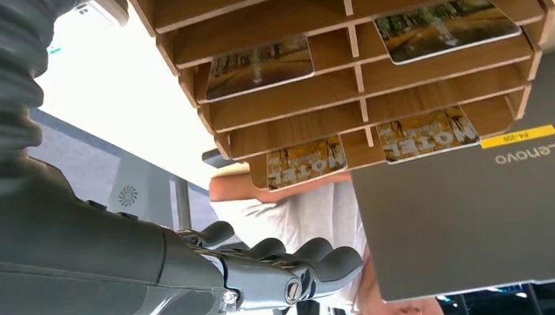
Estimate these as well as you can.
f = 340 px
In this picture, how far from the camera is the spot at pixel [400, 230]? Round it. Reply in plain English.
The camera is 0.32 meters from the spot at pixel [400, 230].
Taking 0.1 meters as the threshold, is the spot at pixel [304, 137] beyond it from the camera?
yes
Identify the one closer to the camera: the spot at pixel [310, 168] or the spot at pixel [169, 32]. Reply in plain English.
The spot at pixel [169, 32] is closer to the camera.
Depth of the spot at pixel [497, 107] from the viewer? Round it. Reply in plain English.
The depth is 0.22 meters.
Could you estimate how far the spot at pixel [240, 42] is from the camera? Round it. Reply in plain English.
0.17 meters from the camera.
